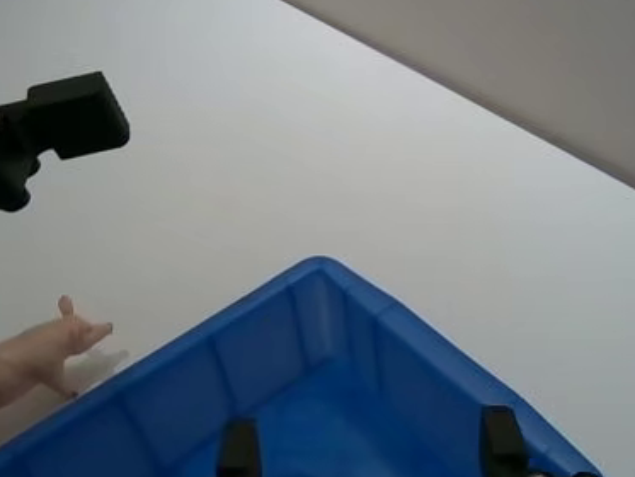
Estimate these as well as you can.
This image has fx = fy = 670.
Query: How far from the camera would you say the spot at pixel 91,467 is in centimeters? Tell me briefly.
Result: Somewhere near 29.7 cm.
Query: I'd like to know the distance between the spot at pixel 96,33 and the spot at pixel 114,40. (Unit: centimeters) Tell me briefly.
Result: It comes to 2.9 cm.
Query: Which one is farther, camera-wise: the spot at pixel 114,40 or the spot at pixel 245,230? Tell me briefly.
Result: It would be the spot at pixel 114,40.
